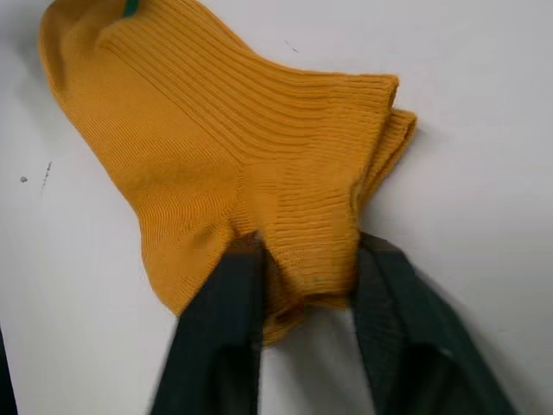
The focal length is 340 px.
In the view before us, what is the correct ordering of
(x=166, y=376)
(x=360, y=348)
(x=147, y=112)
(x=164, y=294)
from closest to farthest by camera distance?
(x=166, y=376) < (x=360, y=348) < (x=164, y=294) < (x=147, y=112)

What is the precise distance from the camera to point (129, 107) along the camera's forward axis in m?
0.15

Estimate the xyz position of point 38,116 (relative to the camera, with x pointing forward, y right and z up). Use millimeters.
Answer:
(192, -136, 52)

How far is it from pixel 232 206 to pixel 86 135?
8.6cm

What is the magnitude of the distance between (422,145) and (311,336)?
65 millimetres

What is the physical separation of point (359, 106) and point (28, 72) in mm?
224

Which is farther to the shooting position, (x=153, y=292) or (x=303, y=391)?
(x=153, y=292)

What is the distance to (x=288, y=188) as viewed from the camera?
96 millimetres

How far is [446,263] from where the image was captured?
0.09m

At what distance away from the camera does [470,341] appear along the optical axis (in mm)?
60

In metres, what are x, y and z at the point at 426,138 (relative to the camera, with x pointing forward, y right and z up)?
(0.102, 0.046, 0.020)

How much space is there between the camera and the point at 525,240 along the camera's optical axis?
8.6cm

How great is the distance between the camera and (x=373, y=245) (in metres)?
0.08

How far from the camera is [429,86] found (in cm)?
10.9

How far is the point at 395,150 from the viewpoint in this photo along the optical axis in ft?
0.33

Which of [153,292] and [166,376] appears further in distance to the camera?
[153,292]

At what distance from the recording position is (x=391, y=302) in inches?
2.51

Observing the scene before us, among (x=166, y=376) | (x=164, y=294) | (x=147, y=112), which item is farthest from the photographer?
(x=147, y=112)

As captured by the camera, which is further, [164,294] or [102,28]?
[102,28]

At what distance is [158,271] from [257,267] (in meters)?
0.05

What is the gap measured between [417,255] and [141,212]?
0.10 metres

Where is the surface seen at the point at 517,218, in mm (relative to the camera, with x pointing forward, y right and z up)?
(88, 64, -3)

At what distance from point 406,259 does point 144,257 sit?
0.283ft
